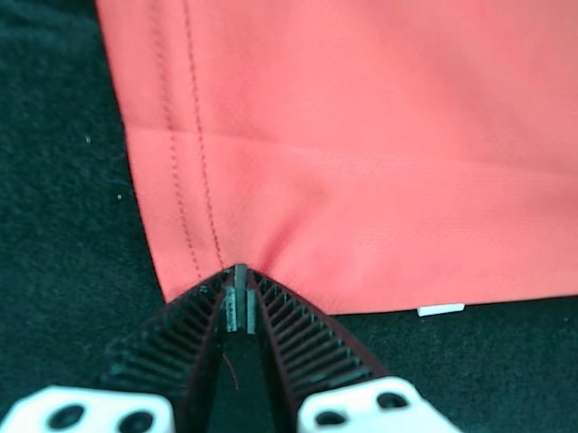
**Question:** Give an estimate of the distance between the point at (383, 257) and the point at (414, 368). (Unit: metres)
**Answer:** About 0.069 metres, straight-line.

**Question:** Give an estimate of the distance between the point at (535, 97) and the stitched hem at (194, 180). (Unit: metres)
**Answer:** About 0.100 metres, straight-line.

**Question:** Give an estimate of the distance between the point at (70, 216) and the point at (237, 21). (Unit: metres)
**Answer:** About 0.071 metres, straight-line.

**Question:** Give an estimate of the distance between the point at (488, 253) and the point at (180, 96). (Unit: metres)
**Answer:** About 0.106 metres, straight-line.

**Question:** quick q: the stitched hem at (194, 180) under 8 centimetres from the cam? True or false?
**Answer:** False.

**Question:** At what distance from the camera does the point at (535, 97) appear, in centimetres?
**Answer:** 11.9 centimetres from the camera.

